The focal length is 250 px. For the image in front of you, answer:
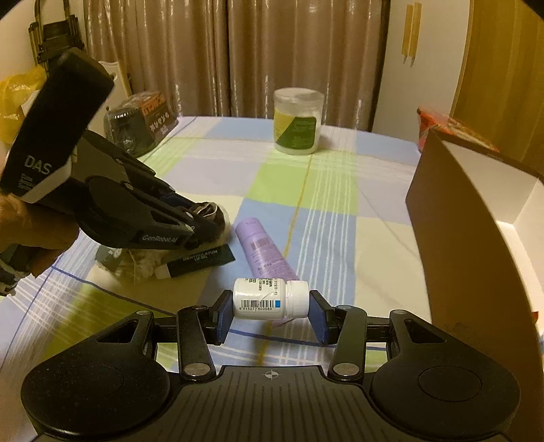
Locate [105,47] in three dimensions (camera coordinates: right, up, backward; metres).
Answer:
(-1.128, 1.277, -1.085)

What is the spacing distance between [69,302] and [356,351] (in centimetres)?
29.1

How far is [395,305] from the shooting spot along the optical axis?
0.221 meters

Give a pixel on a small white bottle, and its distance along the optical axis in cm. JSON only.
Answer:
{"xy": [262, 299], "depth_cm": 12.9}

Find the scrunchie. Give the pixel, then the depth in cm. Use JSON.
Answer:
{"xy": [214, 213], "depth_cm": 24.5}

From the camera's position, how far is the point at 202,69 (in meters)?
1.188

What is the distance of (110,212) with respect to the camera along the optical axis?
0.390ft

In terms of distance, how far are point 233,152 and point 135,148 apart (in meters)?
0.189

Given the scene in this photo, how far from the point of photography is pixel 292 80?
3.959 feet

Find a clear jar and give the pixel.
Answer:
(298, 122)

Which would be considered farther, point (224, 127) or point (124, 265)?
point (224, 127)

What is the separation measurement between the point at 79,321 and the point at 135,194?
0.165 metres

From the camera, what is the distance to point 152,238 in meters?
0.152

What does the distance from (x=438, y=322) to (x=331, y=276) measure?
0.390ft

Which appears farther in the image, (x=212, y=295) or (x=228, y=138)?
(x=228, y=138)

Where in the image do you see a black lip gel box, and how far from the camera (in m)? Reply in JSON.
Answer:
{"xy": [201, 260], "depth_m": 0.251}

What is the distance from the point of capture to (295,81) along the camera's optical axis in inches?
47.35

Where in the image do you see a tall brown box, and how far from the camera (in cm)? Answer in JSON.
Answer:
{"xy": [476, 238], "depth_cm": 15.2}

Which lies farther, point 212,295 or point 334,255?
point 334,255

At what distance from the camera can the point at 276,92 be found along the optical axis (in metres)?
0.367

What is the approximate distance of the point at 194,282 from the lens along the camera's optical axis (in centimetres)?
24.1

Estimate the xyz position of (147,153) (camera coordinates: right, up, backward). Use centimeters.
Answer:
(-23.5, 15.7, -42.6)
